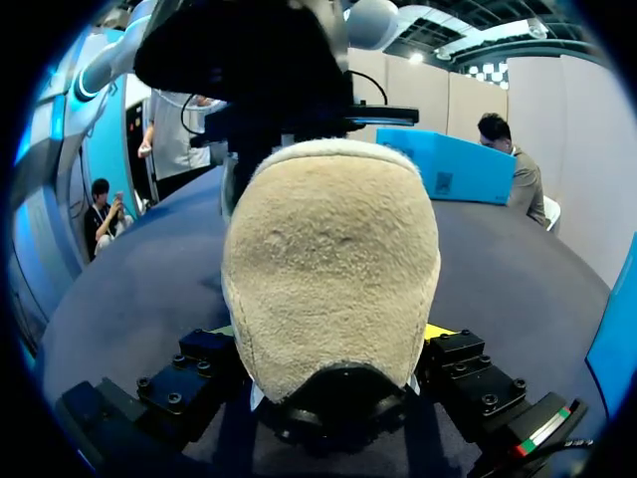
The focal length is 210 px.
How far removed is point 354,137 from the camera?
6.199 ft

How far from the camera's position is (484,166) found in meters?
0.37

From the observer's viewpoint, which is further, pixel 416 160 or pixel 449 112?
pixel 449 112

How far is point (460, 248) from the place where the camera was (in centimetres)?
23.5

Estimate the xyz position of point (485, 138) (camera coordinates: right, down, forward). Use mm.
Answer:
(820, -569, 797)

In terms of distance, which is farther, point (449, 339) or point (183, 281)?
point (183, 281)

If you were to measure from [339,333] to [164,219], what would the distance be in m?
0.42

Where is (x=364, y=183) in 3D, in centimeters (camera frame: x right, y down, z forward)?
(0.9, -1.6, 5.4)

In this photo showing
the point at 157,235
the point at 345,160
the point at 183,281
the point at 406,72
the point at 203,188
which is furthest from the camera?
the point at 406,72

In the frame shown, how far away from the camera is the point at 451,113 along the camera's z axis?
1853 millimetres

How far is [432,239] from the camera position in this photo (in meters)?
0.06

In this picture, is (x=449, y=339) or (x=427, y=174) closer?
(x=449, y=339)

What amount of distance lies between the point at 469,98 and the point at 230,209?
2.87 m

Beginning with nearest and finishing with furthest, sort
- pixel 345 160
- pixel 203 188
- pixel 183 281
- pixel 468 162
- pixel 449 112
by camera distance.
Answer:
1. pixel 345 160
2. pixel 183 281
3. pixel 468 162
4. pixel 203 188
5. pixel 449 112

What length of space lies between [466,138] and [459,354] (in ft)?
9.12

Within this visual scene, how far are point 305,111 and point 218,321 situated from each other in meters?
0.15

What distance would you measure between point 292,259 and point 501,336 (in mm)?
177

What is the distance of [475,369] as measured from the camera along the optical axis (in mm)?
54

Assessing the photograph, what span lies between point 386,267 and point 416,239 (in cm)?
1.2

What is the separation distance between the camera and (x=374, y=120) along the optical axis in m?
0.09

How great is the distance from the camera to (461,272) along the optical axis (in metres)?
0.19

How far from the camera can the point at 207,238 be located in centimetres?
24.7

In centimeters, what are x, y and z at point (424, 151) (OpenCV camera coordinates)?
(19.3, -19.6, 38.1)
